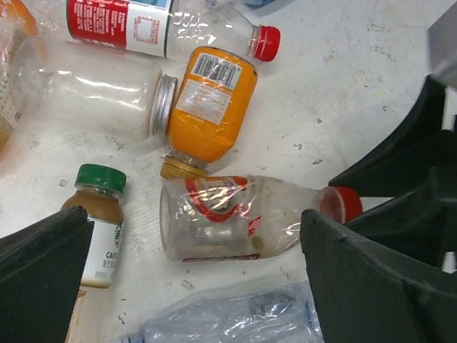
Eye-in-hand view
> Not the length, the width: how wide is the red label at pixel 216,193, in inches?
1.4in.
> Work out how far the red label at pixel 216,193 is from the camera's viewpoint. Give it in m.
0.240m.
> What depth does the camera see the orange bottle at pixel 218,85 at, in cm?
28.6cm.
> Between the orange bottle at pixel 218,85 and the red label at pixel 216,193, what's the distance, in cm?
9.6cm.
